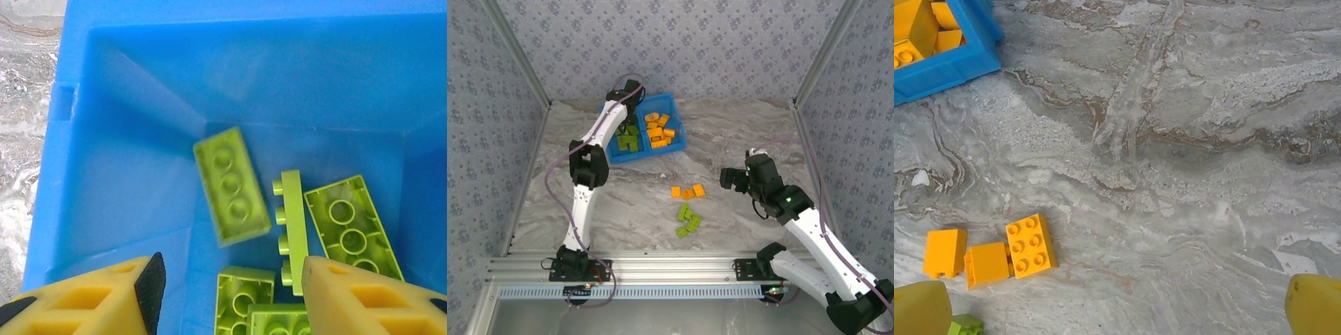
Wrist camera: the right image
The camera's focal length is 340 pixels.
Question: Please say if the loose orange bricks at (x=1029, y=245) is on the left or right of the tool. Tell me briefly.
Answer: Left!

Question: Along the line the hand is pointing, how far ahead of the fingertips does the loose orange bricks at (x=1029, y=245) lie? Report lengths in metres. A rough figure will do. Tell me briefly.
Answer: About 0.16 metres.

